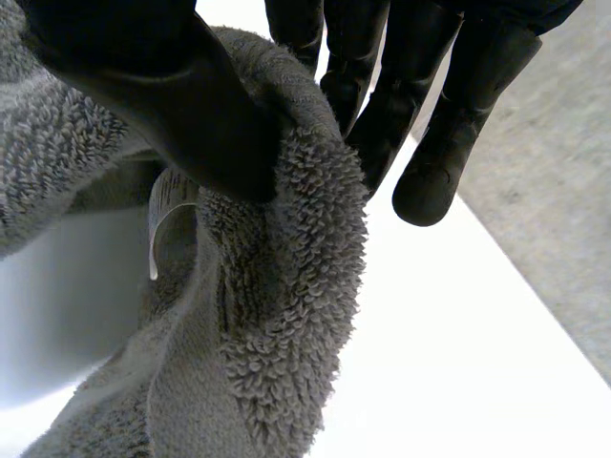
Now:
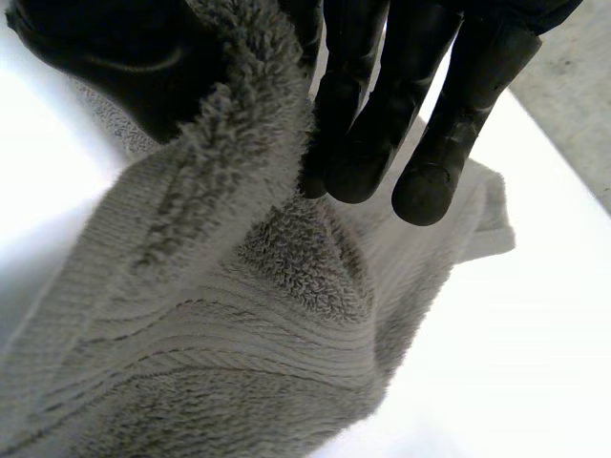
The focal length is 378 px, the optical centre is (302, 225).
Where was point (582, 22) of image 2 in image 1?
[523, 164]
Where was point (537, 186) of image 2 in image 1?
[483, 309]
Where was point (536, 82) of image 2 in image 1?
[492, 207]
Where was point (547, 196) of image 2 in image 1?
[492, 317]
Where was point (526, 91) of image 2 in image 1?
[485, 213]
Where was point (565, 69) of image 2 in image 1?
[514, 199]
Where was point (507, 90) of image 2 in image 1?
[469, 210]
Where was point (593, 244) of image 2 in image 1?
[535, 363]
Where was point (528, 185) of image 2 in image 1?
[473, 309]
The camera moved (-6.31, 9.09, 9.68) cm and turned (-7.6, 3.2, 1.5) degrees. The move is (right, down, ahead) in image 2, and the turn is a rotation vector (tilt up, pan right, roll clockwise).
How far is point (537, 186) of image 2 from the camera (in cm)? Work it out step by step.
In image 1: (483, 309)
Lens distortion: small
With the camera's turn undone = (483, 309) rotated by (7.6, -3.2, -1.5) degrees = (456, 252)
Disparity in x = 456 - 537 = -81 px
Pixels from centre = 456 - 302 = 154 px
Depth = (focal length * move right - pixels from centre * move ahead) / disparity = (378 * (-6.31) - 154 * 9.68) / (-81) = (-2385.18 - 1490.72) / (-81) = -3875.9 / (-81) = 47.9 cm
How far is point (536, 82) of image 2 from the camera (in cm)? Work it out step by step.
In image 1: (492, 207)
Lens distortion: small
With the camera's turn undone = (492, 207) rotated by (7.6, -3.2, -1.5) degrees = (468, 153)
Disparity in y = 153 - 82 = 71 px
Pixels from centre = 153 - 225 = -72 px
Depth = (focal length * move down - pixels from centre * move ahead) / disparity = (378 * 9.09 - (-72) * 9.68) / 71 = (3436.02 - (-696.96)) / 71 = 4132.98 / 71 = 58.2 cm
